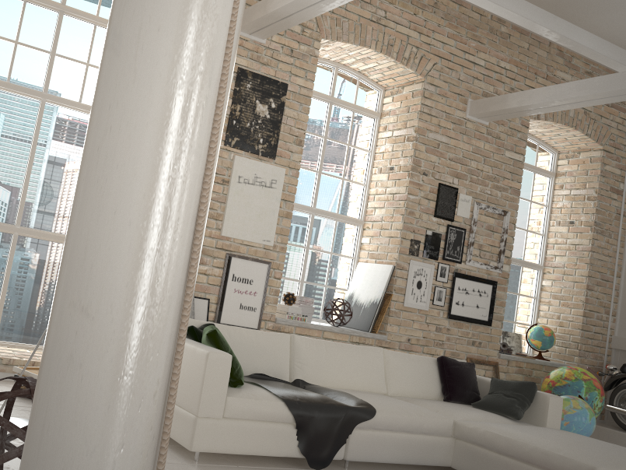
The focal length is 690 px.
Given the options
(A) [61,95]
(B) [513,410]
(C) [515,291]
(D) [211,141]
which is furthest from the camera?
(C) [515,291]

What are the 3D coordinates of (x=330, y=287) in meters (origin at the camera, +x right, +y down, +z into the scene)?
(0.19, 0.60, 8.15)

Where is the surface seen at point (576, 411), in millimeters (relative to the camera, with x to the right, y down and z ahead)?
(2508, 1695, 7261)

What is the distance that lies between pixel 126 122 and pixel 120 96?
5 centimetres

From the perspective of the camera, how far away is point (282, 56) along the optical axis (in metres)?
6.88

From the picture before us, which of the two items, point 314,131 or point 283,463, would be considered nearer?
point 283,463

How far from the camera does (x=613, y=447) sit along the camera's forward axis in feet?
16.9

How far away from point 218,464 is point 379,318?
373cm

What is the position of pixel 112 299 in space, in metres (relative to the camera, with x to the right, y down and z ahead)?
(-0.32, 0.10, 1.07)

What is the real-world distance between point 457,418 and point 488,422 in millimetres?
212

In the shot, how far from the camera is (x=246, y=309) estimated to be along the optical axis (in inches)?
264

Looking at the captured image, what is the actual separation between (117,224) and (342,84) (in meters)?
7.36

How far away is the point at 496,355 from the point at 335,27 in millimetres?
4293

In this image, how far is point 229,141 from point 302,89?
1.03m

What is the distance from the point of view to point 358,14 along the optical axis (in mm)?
7432

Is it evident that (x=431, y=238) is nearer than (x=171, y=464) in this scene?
No

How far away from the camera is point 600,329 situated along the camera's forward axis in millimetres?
9816

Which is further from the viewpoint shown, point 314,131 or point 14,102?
point 314,131

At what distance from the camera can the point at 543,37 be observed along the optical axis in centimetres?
909

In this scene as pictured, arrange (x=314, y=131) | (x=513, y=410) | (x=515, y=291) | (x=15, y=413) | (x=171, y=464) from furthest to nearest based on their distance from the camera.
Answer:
(x=515, y=291) > (x=314, y=131) > (x=513, y=410) > (x=15, y=413) > (x=171, y=464)

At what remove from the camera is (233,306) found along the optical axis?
661cm

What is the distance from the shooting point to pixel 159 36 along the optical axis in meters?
1.11

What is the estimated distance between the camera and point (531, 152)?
10.1 meters
